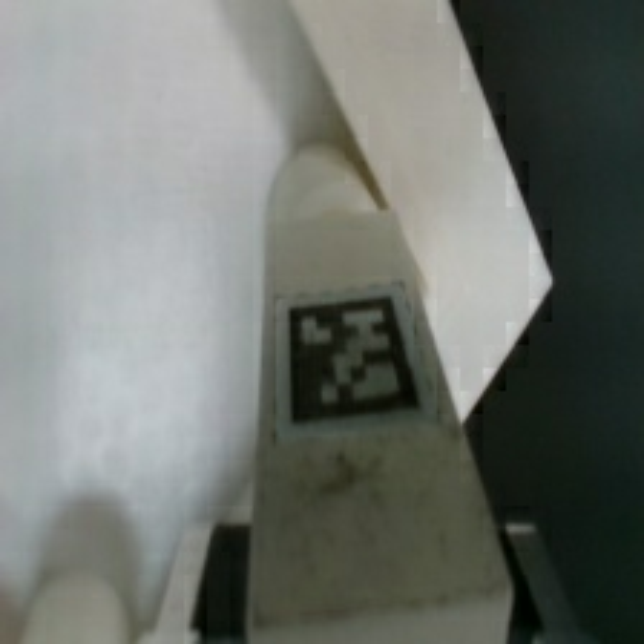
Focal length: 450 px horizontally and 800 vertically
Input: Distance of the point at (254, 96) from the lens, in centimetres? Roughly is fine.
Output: 13 cm
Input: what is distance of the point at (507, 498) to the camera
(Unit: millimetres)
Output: 181 mm
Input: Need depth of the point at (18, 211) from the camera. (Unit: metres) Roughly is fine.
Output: 0.13 m
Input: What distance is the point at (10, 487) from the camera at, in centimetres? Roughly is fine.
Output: 14 cm
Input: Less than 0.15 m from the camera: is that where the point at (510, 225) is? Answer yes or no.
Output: Yes
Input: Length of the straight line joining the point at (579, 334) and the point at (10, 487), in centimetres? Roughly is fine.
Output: 20 cm
